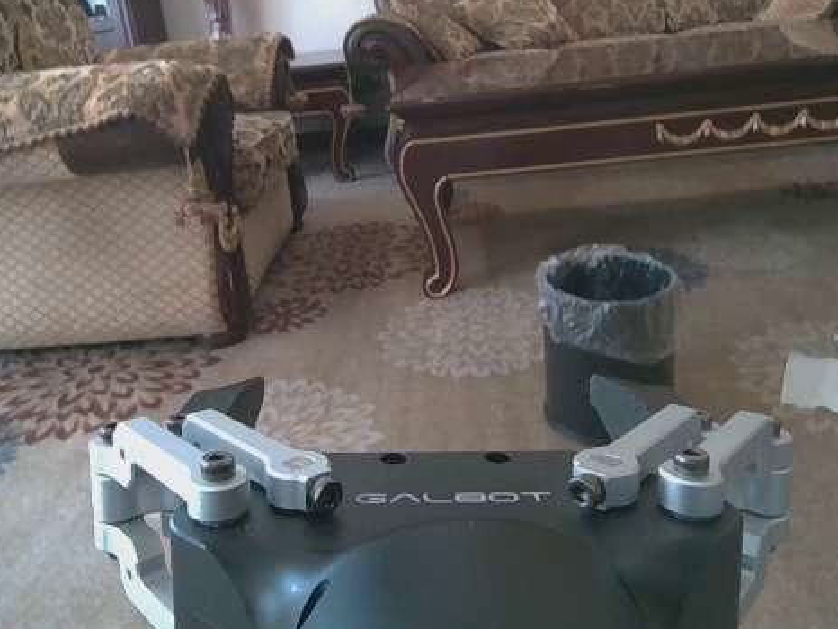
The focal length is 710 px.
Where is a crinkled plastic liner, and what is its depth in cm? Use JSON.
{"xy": [624, 317], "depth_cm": 106.7}
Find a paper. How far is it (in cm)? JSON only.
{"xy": [819, 381], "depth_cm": 125.0}
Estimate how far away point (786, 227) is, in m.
1.967
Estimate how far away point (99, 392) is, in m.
1.519
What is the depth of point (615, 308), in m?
1.067
